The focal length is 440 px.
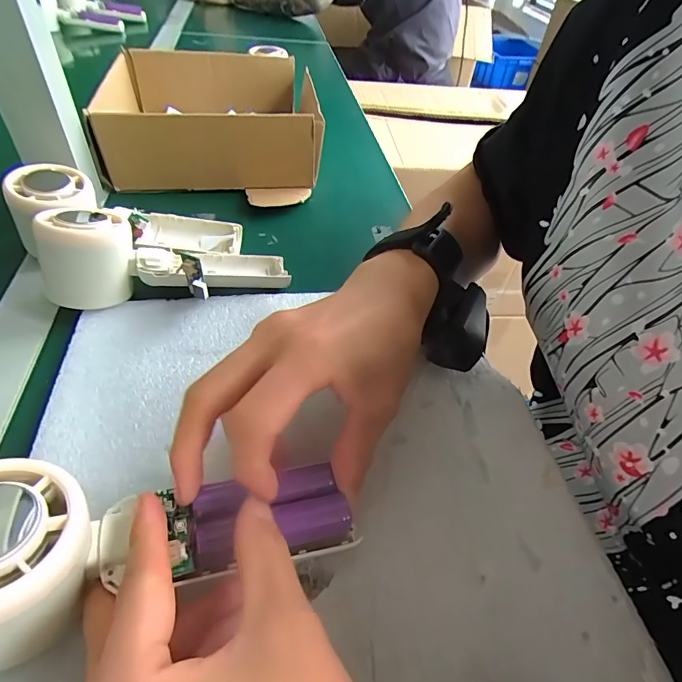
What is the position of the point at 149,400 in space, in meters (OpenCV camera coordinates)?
(-0.111, 0.035, 0.253)

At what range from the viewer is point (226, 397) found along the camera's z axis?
0.181 meters

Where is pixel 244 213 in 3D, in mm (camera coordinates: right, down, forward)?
(-90, -119, 406)

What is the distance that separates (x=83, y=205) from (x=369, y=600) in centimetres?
31.3

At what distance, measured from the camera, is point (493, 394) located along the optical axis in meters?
0.280

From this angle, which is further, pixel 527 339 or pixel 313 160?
pixel 527 339

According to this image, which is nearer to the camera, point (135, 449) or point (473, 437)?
point (135, 449)

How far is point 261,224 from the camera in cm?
39.9

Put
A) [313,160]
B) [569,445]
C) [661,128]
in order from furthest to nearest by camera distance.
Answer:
[313,160], [569,445], [661,128]

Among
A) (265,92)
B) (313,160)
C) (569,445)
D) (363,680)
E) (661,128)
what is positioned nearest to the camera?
(363,680)

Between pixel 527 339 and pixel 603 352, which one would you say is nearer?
pixel 603 352

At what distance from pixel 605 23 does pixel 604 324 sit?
0.154 meters

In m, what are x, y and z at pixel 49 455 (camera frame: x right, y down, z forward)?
(-0.150, 0.059, 0.224)

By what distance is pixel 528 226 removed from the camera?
0.909 feet

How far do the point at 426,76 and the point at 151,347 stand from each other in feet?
4.187

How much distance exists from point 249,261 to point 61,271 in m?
0.129

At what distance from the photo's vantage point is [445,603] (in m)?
0.195

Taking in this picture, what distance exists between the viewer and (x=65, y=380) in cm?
25.7

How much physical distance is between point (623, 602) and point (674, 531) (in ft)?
0.133

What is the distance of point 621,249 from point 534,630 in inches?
7.18

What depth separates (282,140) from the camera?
16.18 inches

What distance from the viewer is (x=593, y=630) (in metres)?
0.192

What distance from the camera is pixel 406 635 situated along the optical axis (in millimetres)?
185
